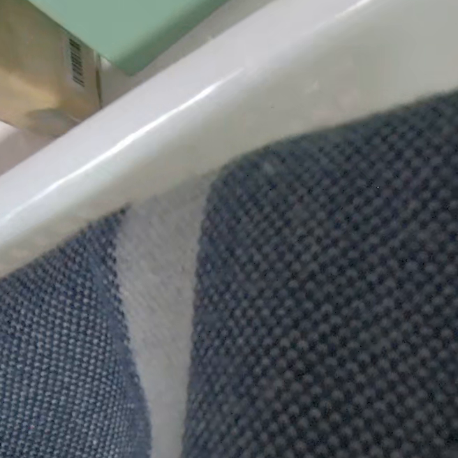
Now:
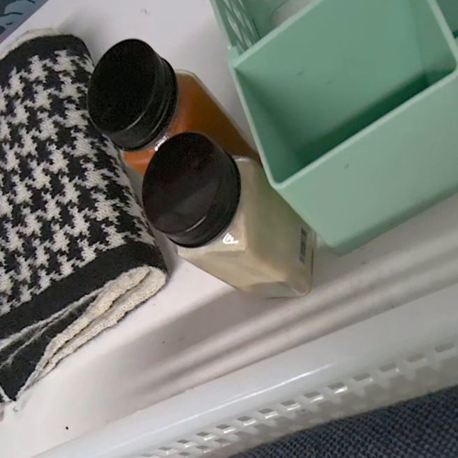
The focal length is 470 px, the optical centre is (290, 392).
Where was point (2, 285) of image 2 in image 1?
out of view
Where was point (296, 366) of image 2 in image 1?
[27, 189]
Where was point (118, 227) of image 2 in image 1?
out of view
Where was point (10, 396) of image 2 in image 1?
out of view
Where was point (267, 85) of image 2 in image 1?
out of view
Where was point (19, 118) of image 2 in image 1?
out of view
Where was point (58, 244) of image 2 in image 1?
out of view
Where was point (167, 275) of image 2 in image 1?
out of view
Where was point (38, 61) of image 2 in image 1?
out of view
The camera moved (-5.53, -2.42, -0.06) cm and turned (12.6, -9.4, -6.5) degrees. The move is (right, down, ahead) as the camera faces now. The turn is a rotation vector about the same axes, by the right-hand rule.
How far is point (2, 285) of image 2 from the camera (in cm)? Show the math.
Same point in image 1: out of view, so can't triangulate
Depth ≈ 32.2 cm
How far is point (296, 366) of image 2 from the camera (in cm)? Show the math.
Same point in image 1: (27, 189)
Lens distortion: small, but non-square pixels can throw off triangulation
Depth ≈ 17.5 cm
